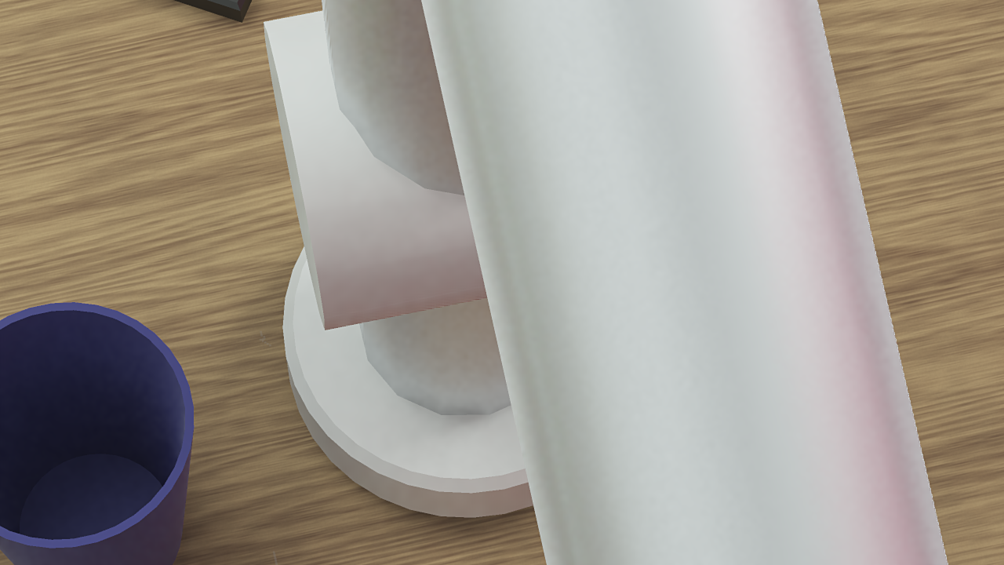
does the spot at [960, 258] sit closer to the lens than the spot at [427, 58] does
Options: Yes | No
No
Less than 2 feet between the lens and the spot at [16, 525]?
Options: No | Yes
No
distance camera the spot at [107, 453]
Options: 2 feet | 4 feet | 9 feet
4 feet
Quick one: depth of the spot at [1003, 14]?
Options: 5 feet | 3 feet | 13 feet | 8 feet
5 feet
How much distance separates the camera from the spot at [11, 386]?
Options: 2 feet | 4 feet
4 feet
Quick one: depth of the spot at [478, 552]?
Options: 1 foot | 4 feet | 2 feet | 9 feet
4 feet
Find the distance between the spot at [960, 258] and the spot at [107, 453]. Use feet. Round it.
1 foot
